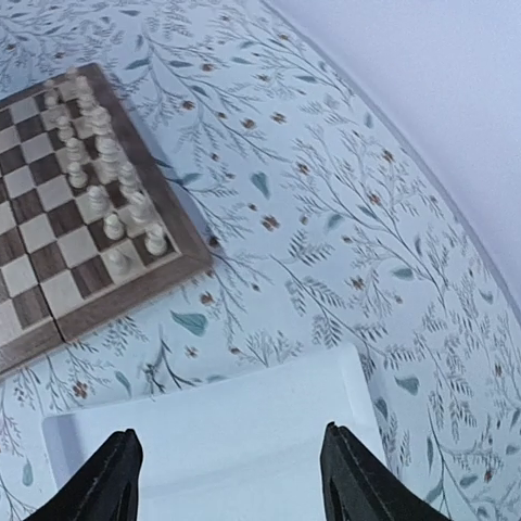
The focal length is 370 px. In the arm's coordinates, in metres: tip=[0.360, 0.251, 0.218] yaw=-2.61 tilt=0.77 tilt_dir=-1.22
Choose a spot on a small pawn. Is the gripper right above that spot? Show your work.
Small pawn: pixel (115, 230)
Where the gripper would land: (185, 399)
Gap right in the picture ≈ -0.061 m
Gap up in the picture ≈ 0.139 m
Picture right, in the arm's axes = (cos(yaw), sin(yaw)) = (cos(-2.61), sin(-2.61)) = (-0.862, -0.507)
Picture up, in the arm's axes = (-sin(yaw), cos(yaw)) = (0.507, -0.862)
Move = gap right * picture right + gap up * picture up = -0.061 * (-0.862, -0.507) + 0.139 * (0.507, -0.862) = (0.123, -0.089) m
New position = tip + move = (0.360, 0.251) + (0.123, -0.089) = (0.483, 0.162) m
Distance to move = sqrt(0.123^2 + (-0.089)^2) = 0.152 m
Lined up (within 0.02 m)? 0.152 >= 0.02, so no
